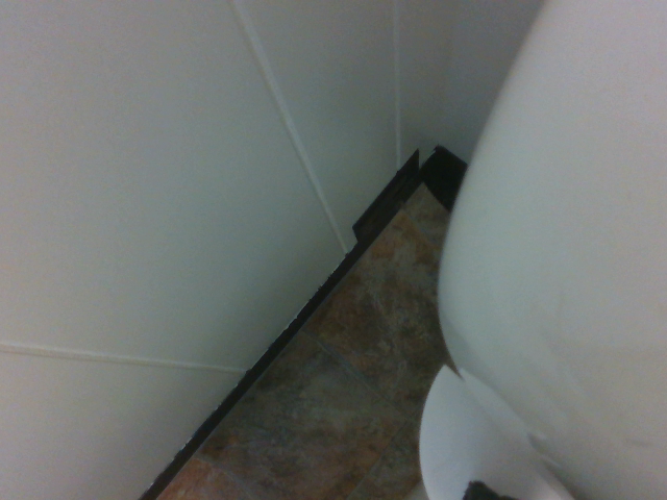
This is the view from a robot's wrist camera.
Which is at less depth: the spot at pixel (294, 110) or the spot at pixel (8, 127)? The spot at pixel (8, 127) is in front.
Which is at less depth: the spot at pixel (379, 121) or the spot at pixel (152, 145)? The spot at pixel (152, 145) is in front.
Which is at less depth: the spot at pixel (438, 50) or the spot at pixel (216, 133)? The spot at pixel (216, 133) is in front.
Checking: how far is the spot at pixel (393, 66) from my camera right now? (in m) Approximately 0.435 meters.
What is the direct line distance between the spot at pixel (438, 50) and the spot at pixel (8, 127)? (in m) Looks like 0.353 meters.
How far apart are the spot at pixel (216, 133) and the spot at pixel (294, 110) in real space, point to point? (in m) Roughly 0.066 meters.
Quick check: how far is the spot at pixel (393, 66) from the spot at pixel (152, 145)? (in m) About 0.216 meters, straight-line.
